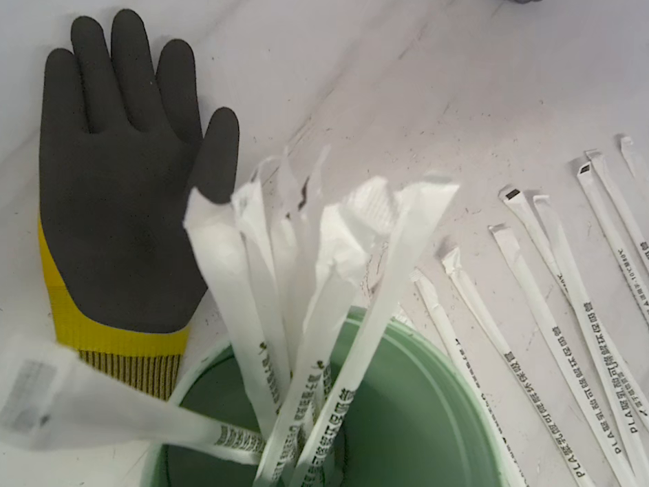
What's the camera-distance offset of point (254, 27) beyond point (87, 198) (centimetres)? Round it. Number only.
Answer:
9
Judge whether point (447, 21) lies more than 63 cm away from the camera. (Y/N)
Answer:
N
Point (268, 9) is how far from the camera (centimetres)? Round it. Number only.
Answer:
36
